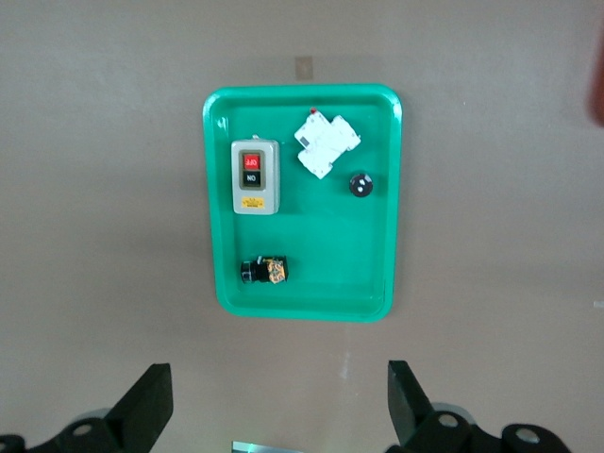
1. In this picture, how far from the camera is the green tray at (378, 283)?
542 mm
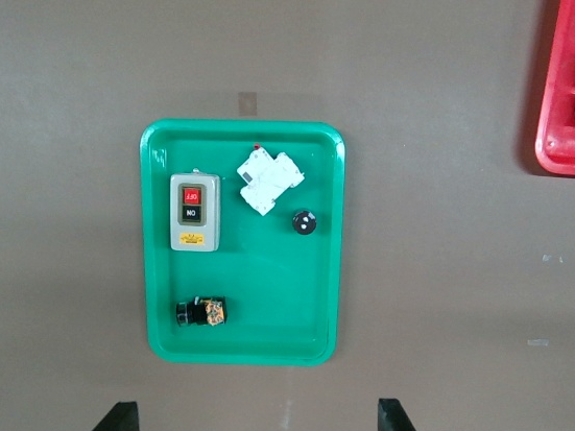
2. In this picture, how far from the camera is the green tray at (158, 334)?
566 mm
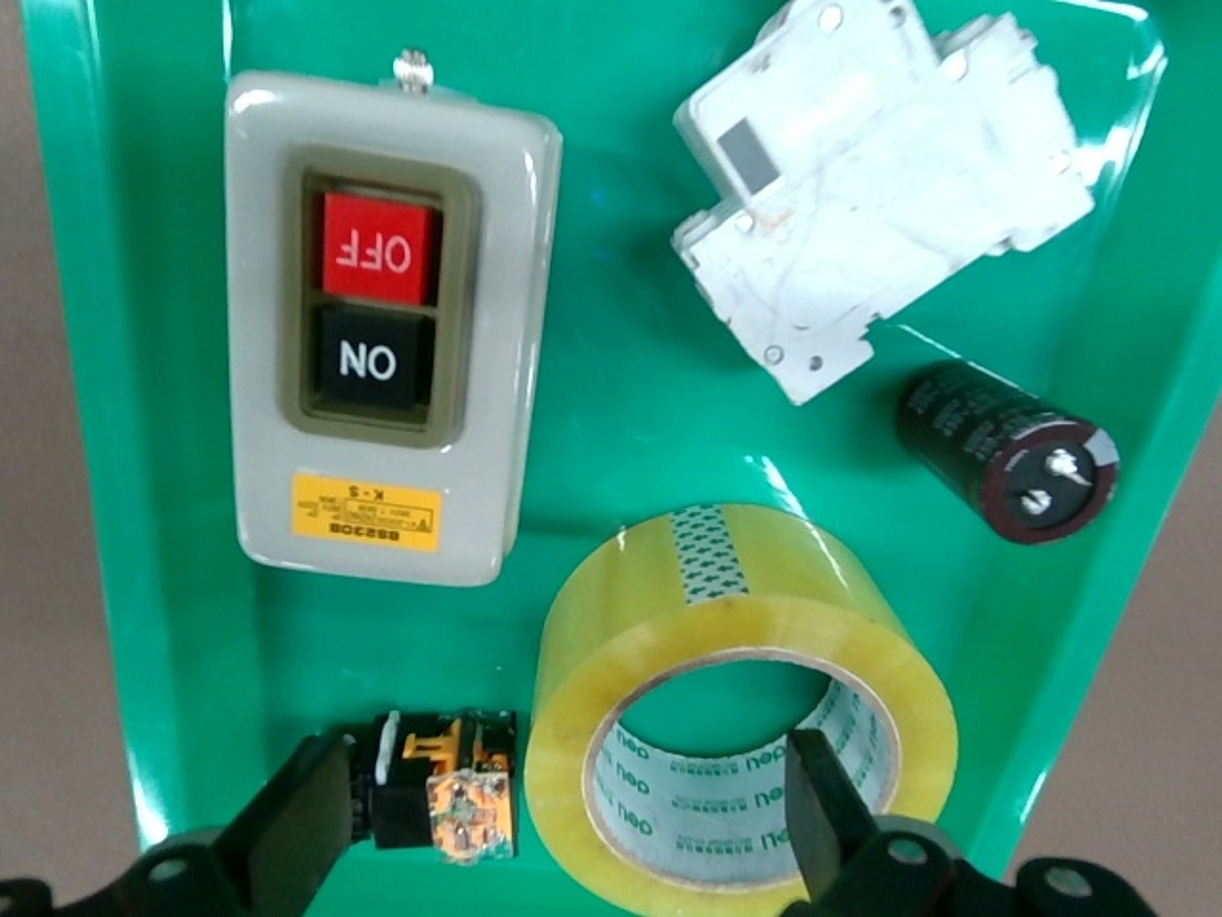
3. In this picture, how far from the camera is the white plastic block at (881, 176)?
147 mm
